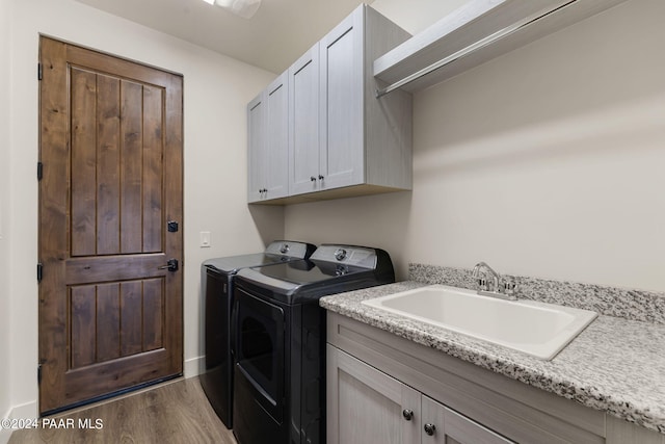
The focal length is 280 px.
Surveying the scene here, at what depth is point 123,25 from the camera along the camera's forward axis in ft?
6.57

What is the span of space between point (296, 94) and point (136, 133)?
1.24 metres

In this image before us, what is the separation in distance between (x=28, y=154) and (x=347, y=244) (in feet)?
6.75

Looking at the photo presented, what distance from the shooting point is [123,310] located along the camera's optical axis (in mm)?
1999

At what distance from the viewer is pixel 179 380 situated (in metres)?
2.19

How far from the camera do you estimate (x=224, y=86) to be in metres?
2.46

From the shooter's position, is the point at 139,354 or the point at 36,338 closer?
the point at 36,338

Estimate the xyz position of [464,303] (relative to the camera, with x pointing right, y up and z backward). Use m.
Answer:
(0.60, -0.37, -1.27)

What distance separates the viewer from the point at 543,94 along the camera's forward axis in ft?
3.74

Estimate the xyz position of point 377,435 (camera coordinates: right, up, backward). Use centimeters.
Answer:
(16, -76, -100)

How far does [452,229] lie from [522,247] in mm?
322

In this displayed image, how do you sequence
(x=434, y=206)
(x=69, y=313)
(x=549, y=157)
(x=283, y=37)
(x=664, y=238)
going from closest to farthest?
(x=664, y=238) < (x=549, y=157) < (x=434, y=206) < (x=69, y=313) < (x=283, y=37)

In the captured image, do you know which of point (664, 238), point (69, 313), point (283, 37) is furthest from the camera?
point (283, 37)

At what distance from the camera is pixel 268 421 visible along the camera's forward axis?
1250 millimetres

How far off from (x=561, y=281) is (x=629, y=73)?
763 millimetres

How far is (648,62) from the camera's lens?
0.92 m

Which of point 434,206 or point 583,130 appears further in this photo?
point 434,206

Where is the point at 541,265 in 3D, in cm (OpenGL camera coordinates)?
(86, -18, -115)

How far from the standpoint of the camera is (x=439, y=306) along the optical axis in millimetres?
1350

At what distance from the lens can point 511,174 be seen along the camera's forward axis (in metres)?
1.24

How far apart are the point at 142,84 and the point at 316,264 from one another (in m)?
1.87

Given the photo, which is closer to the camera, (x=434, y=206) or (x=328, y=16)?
(x=434, y=206)

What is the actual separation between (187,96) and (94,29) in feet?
2.13
